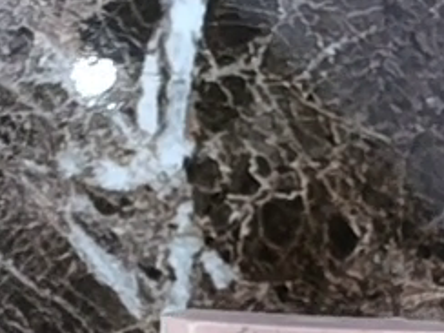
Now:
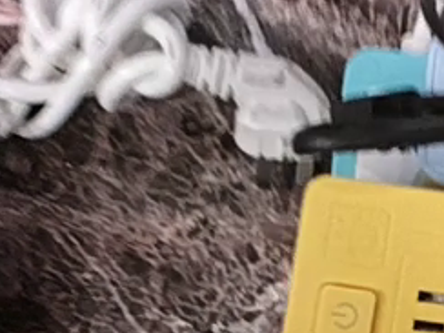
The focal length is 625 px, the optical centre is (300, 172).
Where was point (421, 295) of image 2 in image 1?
out of view
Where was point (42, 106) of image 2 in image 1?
out of view
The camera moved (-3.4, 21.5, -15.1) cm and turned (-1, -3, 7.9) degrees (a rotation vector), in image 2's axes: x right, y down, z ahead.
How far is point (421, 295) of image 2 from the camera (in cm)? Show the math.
In image 1: out of view, so can't triangulate
Depth by eye ≈ 13.1 cm
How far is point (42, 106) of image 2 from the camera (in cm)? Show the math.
In image 1: out of view, so can't triangulate
Depth by eye ≈ 21.2 cm
